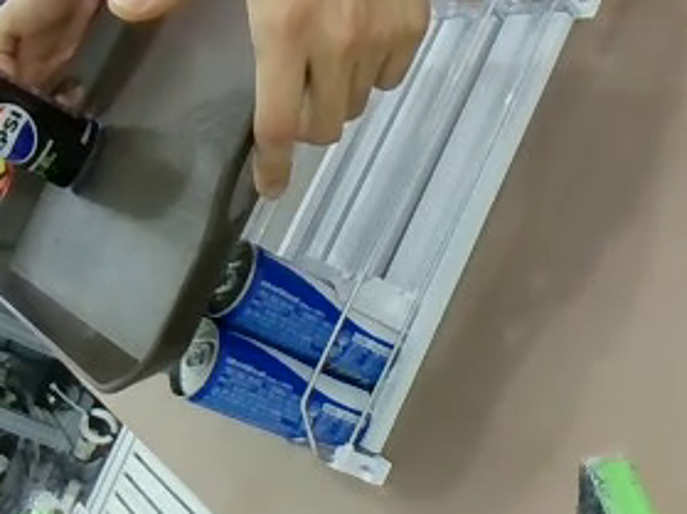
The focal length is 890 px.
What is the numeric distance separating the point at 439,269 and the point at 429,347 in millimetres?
55

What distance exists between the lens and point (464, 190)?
0.632m

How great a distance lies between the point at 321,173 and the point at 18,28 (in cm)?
28.9

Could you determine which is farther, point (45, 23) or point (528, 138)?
point (45, 23)

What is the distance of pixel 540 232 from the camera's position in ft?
1.859

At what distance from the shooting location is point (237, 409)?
1.782 ft

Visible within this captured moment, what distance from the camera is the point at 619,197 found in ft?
1.738

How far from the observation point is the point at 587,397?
1.595 ft

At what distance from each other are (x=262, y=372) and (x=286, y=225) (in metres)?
0.278

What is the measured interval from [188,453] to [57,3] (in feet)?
1.318

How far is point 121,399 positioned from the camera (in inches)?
35.27

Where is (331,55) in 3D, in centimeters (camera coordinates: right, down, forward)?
(-0.6, -9.5, 41.5)

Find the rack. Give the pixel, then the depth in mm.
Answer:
(444, 119), 685 mm

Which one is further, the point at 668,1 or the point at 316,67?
the point at 668,1

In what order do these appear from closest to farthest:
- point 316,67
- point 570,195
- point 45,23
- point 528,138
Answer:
point 316,67
point 570,195
point 528,138
point 45,23

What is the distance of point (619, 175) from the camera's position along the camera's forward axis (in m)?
0.537

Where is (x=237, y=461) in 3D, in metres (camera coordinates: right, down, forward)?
(-0.086, 0.164, 0.705)

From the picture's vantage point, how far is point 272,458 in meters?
0.675
